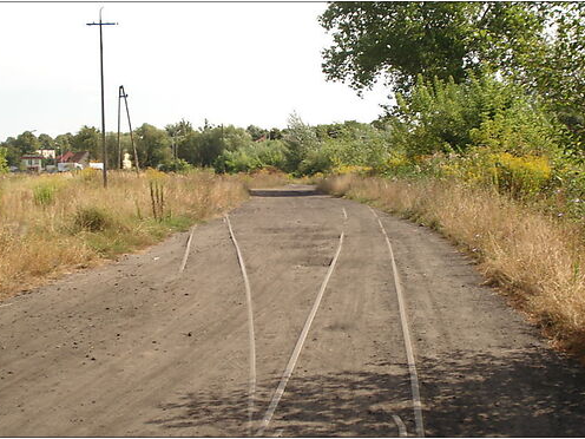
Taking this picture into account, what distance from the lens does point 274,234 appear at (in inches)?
781

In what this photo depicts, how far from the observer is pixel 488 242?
14.4 m

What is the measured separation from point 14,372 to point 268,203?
2993cm

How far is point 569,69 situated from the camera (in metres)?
6.80

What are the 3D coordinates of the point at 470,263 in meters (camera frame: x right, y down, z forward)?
(3.70, 0.92, 14.09)

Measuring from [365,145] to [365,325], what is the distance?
49.4 meters

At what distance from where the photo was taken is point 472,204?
60.3 feet

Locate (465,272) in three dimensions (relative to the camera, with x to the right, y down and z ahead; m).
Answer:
(3.34, 1.02, 13.07)

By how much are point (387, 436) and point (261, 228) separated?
54.6ft

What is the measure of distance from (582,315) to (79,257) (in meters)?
9.92

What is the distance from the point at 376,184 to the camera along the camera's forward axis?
3774 centimetres

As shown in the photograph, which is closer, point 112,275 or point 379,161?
point 112,275

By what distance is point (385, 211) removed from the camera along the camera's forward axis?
29.2 metres

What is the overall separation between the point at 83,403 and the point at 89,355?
162cm

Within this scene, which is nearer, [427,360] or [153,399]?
[153,399]

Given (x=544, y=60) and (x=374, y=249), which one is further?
(x=374, y=249)

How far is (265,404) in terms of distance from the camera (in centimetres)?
581

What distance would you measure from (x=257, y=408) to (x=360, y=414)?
87 cm

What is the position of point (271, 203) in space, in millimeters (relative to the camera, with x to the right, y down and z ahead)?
(-1131, -869, 36484)

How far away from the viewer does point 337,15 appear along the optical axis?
159ft

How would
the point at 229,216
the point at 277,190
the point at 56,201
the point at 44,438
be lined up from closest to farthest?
the point at 44,438 < the point at 56,201 < the point at 229,216 < the point at 277,190

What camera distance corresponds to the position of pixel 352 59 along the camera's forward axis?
4758 cm

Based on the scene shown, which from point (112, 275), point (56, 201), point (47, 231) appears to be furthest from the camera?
point (56, 201)
